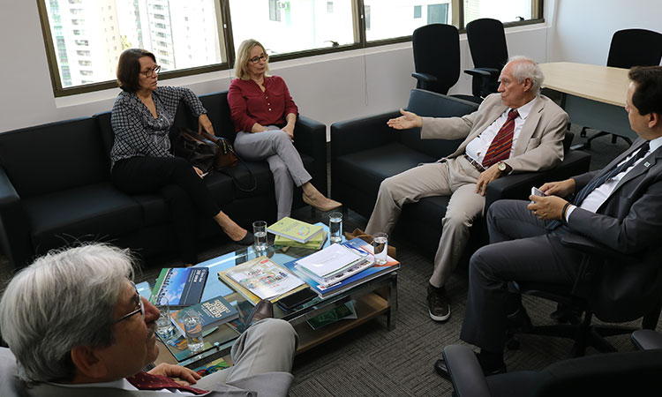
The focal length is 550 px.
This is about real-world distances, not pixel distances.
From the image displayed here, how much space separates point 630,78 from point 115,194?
2.78 metres

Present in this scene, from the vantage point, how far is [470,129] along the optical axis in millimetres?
3393

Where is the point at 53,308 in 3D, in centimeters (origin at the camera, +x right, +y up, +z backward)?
(-57, -23, -113)

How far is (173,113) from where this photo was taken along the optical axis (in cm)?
363

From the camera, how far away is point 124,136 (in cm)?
334

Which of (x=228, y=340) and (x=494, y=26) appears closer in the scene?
(x=228, y=340)

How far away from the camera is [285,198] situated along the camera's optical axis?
12.0ft

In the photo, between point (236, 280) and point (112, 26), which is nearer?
point (236, 280)

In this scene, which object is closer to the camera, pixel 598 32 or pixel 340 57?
pixel 340 57

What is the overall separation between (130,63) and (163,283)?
154cm

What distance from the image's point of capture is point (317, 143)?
3.81 meters

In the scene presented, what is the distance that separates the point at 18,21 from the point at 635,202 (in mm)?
3604

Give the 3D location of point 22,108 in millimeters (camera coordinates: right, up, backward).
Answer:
(-2025, 588, -3607)

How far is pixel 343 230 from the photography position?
374 centimetres

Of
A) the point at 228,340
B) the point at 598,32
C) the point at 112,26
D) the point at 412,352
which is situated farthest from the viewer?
the point at 598,32

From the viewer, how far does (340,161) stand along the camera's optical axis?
12.4 ft

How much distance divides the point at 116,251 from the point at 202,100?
2641 mm

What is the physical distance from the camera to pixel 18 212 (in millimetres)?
2820

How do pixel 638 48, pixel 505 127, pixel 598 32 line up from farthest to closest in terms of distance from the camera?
pixel 598 32, pixel 638 48, pixel 505 127

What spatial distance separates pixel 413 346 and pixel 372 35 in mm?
3600

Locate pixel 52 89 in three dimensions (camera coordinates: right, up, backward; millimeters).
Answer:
(-1878, 735, -3705)

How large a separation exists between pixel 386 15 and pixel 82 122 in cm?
321

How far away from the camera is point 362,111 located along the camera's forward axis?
5395 mm
